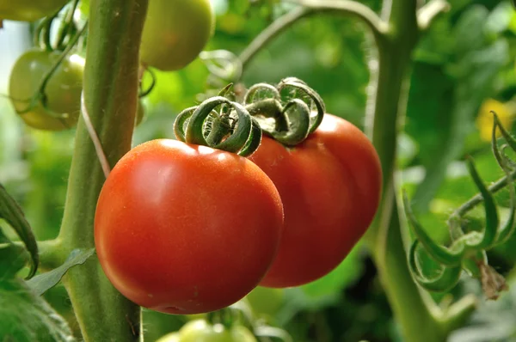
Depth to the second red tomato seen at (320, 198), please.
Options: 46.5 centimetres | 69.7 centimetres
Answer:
46.5 centimetres
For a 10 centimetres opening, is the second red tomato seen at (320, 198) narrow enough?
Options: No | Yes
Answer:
Yes
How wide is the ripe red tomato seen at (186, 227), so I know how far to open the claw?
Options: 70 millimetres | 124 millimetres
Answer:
70 millimetres
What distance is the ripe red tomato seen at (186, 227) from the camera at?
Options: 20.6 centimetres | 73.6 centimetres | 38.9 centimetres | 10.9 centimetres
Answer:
38.9 centimetres
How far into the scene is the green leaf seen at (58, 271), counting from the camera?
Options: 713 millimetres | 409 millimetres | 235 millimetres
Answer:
409 millimetres
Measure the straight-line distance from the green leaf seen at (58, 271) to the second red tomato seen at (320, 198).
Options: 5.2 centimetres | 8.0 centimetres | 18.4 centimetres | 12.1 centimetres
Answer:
12.1 centimetres
